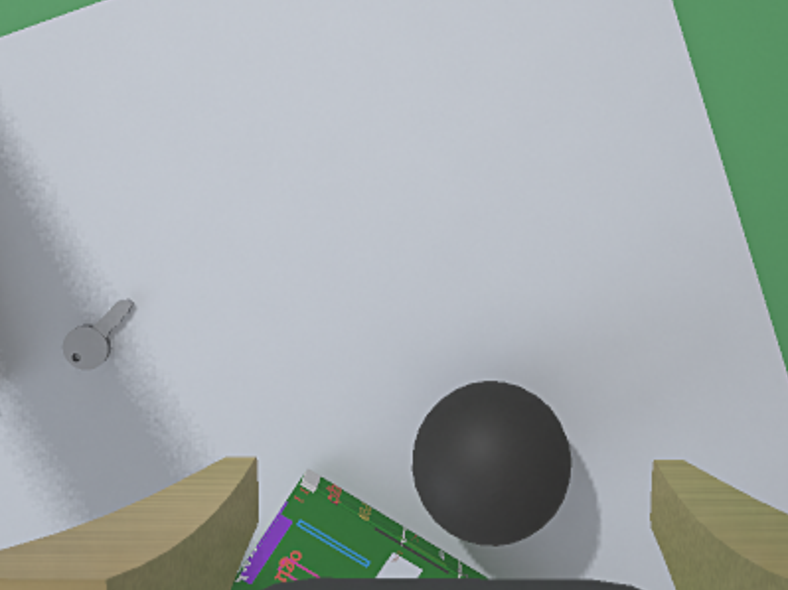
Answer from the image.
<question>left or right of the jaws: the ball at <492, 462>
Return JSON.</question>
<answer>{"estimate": "right"}</answer>
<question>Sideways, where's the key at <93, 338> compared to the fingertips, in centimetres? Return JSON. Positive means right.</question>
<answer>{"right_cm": -16.1}</answer>
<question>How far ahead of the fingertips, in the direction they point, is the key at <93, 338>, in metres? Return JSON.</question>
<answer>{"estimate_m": 0.205}</answer>
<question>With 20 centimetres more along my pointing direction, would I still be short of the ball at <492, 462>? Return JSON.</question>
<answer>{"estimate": false}</answer>
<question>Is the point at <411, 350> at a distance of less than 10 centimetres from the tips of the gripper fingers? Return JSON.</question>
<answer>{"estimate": false}</answer>
